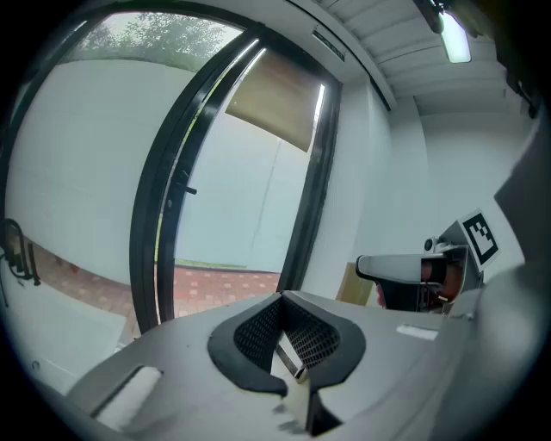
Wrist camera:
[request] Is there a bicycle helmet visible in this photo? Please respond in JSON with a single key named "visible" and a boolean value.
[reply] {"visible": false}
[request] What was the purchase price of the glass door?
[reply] The photo cannot show that.
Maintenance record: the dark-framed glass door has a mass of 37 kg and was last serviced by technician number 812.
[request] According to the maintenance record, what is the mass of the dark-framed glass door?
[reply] 37 kg
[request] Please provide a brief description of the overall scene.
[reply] The photo is a wide, fisheye view of a room with pale walls and a glass door set in a dark frame, beyond which a pale wall and reddish paving are visible. A gripper with dark, textured jaws appears at the bottom. On the right are a piece of equipment and a black-and-white square marker, and a light is lit on the ceiling.
[request] The handle at (x=188, y=189) — depth? Tell me briefly.
[reply] Looks like 0.538 m.
[request] Determine the additional camera distance of point (x=219, y=297) over point (x=345, y=151). Tell me briefly.
[reply] Roughly 0.671 m.
[request] What's the spatial distance between the handle at (x=188, y=189) and point (x=371, y=144)? Tell me briefly.
[reply] Somewhere around 1.123 m.
